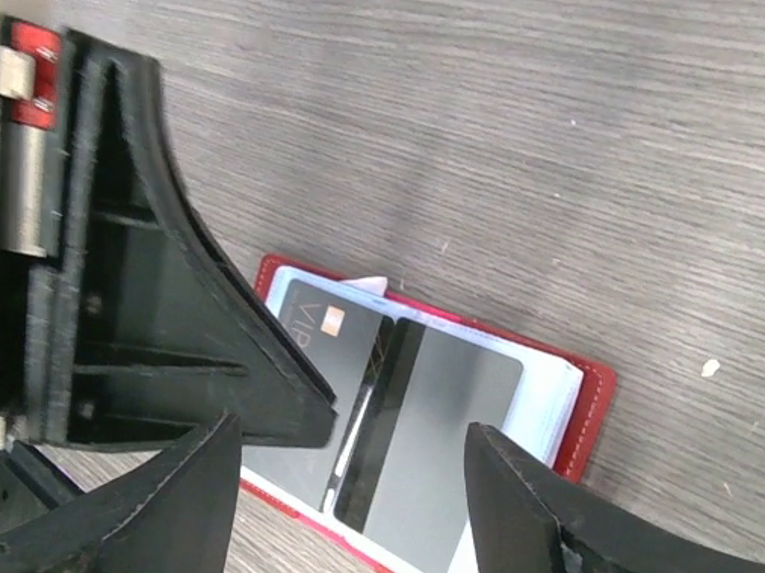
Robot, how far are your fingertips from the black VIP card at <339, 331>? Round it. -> 5 in
